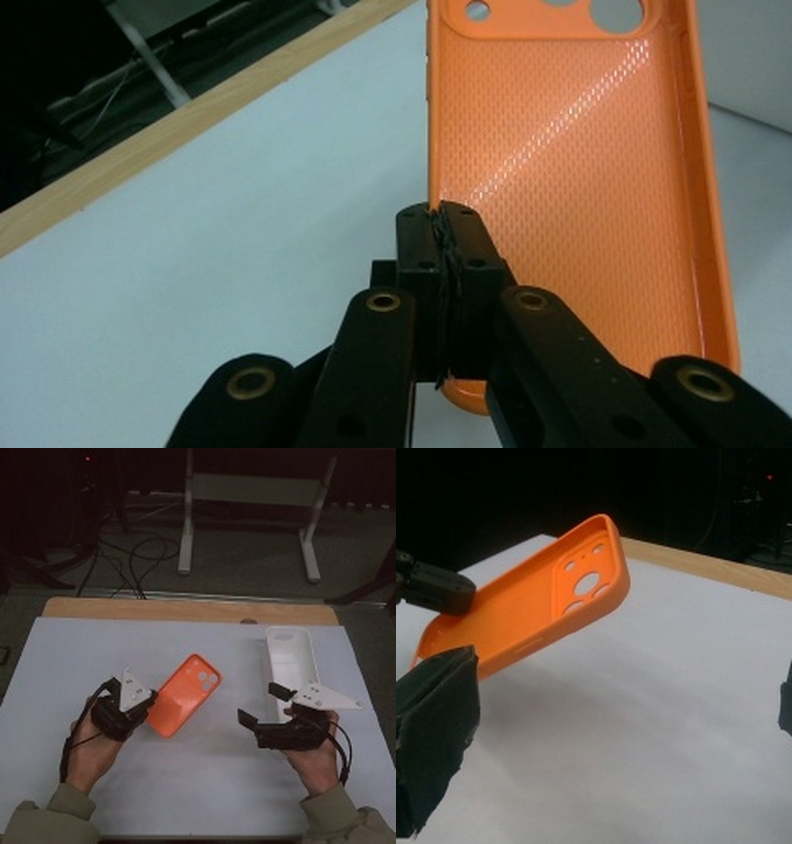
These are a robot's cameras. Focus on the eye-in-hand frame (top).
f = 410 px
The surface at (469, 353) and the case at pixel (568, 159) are 2.2 inches apart.
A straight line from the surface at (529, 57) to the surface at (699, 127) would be 1.7 inches long.
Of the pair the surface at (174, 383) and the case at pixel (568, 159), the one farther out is the surface at (174, 383).
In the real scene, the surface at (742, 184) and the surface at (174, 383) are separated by 13.1 inches, point to point.
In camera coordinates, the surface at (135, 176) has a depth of 13.0 inches.
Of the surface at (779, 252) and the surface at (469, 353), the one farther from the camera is the surface at (779, 252).
